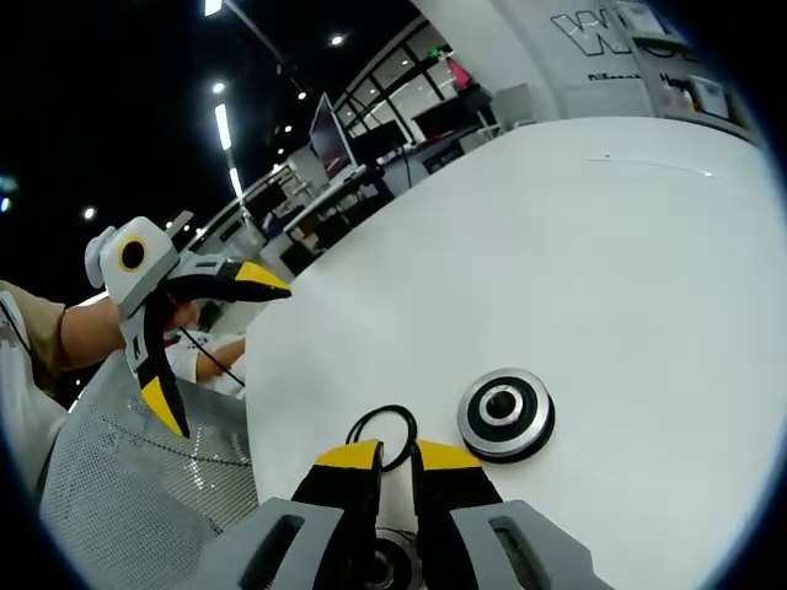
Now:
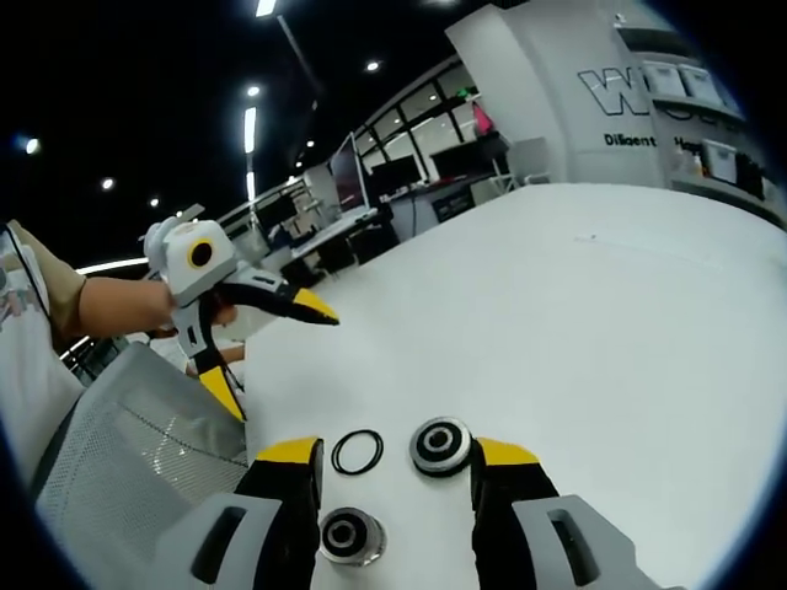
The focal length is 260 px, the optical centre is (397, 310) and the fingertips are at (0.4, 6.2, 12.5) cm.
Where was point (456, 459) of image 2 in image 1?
[533, 433]
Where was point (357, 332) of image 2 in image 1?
[354, 299]
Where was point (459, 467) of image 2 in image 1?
[537, 444]
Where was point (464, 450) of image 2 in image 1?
[542, 417]
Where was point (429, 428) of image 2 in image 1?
[484, 389]
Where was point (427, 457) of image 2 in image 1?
[487, 436]
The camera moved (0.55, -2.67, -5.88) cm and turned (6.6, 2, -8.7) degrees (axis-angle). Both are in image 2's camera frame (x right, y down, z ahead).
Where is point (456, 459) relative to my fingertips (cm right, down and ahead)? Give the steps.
Match in image 1: (533, 433)
Lens distortion: too large to triangulate
Depth by eye: about 13.9 cm
Right of the camera: about 3.6 cm
Down from the camera: about 9.2 cm
Offset = (right, down, depth) - fingertips = (3.6, 9.2, 13.9) - (0.4, 6.2, 12.5) = (3.2, 3.0, 1.4) cm
Between the fingers? no
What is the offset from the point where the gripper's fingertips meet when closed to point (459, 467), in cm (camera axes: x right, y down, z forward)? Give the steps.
Match in image 1: (537, 444)
Lens distortion: too large to triangulate
Depth by eye: about 14.1 cm
Right of the camera: about 4.0 cm
Down from the camera: about 10.0 cm
Offset = (right, down, depth) - fingertips = (4.0, 10.0, 14.1) - (0.4, 6.2, 12.5) = (3.6, 3.8, 1.6) cm
Between the fingers? no
